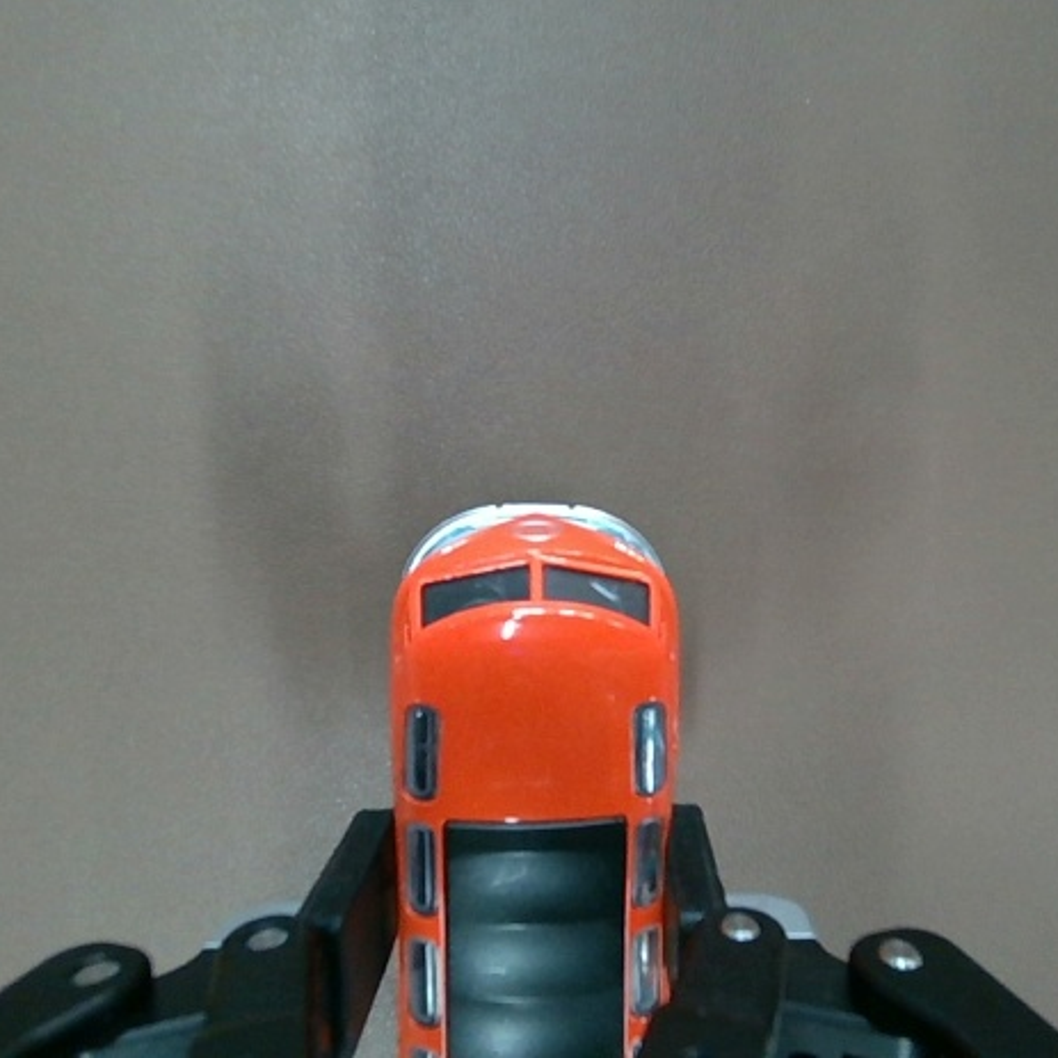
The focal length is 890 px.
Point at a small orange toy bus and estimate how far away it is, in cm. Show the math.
Position in the image: (535, 629)
Opposite edges: (396, 781), (672, 781)
Apparent span = 672 − 396 = 276 px
Physical span ≈ 4.2 cm
Distance from the camera = focal length × physical span ÷ apparent span = 890 × 4.2 ÷ 276 = 13.5 cm
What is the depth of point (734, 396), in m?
0.182
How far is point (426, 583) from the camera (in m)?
0.134
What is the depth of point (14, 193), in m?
0.165
